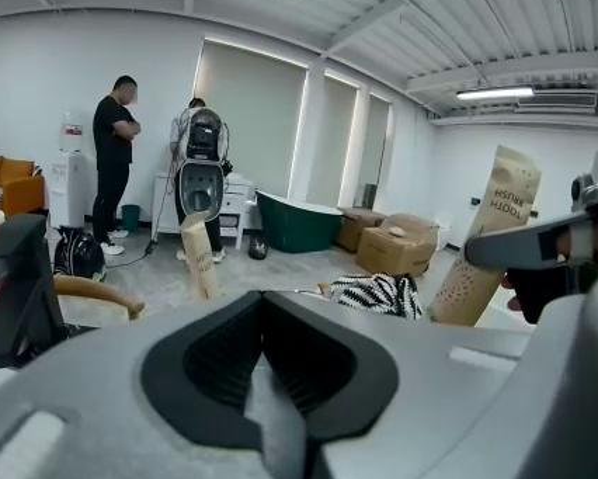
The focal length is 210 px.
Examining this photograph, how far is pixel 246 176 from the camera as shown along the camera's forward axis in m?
2.783

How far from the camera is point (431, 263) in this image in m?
3.233

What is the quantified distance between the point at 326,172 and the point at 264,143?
45.04 inches

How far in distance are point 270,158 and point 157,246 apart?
74.83 inches

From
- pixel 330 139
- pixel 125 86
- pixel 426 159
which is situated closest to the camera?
pixel 125 86

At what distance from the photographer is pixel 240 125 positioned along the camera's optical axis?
247.0 centimetres

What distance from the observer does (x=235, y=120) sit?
7.893ft

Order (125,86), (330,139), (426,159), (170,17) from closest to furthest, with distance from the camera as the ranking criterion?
(125,86)
(170,17)
(330,139)
(426,159)

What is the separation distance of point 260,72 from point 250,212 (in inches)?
78.71

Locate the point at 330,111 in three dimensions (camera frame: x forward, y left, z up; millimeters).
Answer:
(2998, -571, 1994)

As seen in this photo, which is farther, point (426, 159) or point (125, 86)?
point (426, 159)

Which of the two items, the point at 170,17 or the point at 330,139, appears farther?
the point at 330,139

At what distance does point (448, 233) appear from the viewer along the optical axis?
13.175ft

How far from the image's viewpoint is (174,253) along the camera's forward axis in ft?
6.352

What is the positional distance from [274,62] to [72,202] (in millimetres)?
3208

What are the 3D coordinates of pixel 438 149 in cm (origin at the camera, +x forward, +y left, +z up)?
(421.0, -323.8, 184.2)

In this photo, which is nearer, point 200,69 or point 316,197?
point 200,69

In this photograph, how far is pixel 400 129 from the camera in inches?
143.82

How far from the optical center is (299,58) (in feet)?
7.856

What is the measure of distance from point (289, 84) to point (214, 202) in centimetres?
225.0

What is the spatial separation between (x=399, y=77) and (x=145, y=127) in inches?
162.87

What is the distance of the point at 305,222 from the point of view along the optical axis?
259.8cm

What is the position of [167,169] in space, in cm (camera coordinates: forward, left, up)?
(217.6, 160.2, 81.5)
